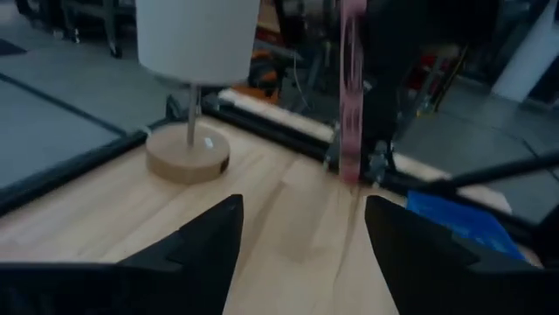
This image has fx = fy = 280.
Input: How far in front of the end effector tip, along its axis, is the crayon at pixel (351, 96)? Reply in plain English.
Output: Moving straight along its axis, the tool tip reaches the level of the crayon at pixel (351, 96) after 0.007 metres.
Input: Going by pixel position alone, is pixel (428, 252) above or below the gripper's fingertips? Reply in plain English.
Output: In the picture, pixel (428, 252) is below the gripper's fingertips.
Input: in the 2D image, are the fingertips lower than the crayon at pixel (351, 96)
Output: Yes.
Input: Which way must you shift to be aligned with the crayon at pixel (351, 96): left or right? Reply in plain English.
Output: Aligning the TCP with the crayon at pixel (351, 96) requires a shift to the right.
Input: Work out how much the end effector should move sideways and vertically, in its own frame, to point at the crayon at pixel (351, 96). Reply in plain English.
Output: To center the crayon at pixel (351, 96) on the tool axis, the gripper moves 0.015 metres right and 0.042 metres up.
